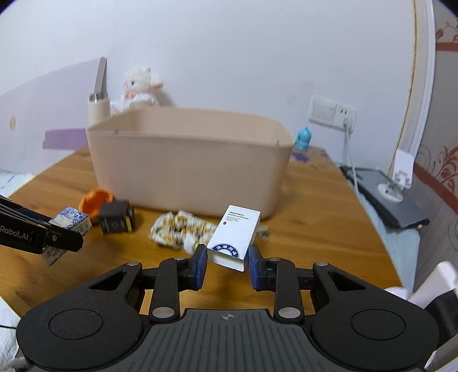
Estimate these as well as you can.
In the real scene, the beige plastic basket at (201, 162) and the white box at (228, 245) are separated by 12.8cm, point to point.
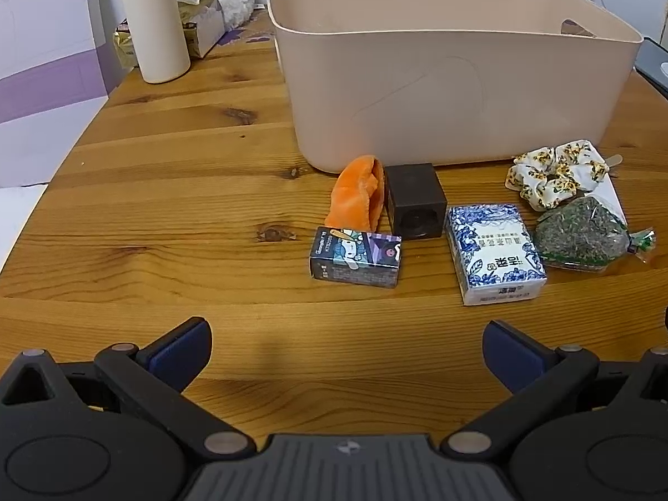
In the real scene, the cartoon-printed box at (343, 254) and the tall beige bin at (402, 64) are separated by 11.5cm, point to point.
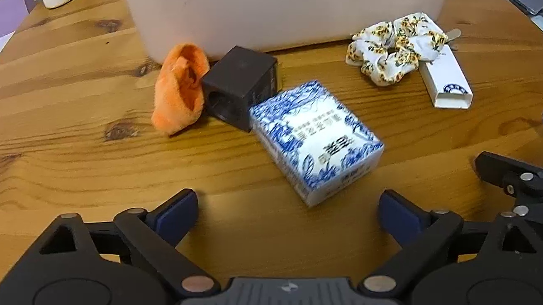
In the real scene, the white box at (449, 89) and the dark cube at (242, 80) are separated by 13.9cm, point to point.
